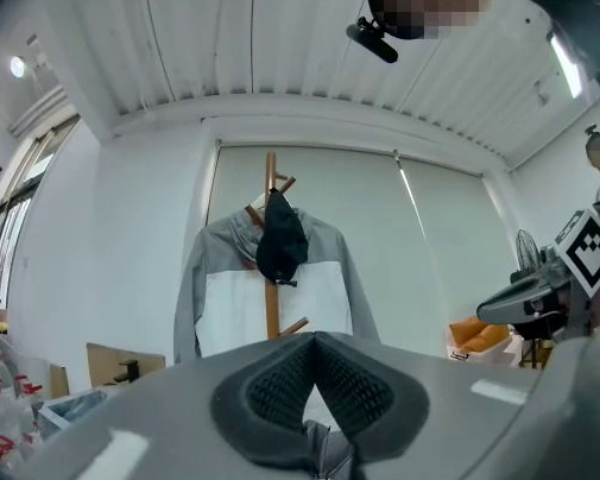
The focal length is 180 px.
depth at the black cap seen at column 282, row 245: 435 millimeters
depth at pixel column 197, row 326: 364 millimeters
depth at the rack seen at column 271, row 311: 428 millimeters
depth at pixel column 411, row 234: 1334 millimeters
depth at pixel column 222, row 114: 1327 millimeters
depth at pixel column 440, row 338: 1027 millimeters
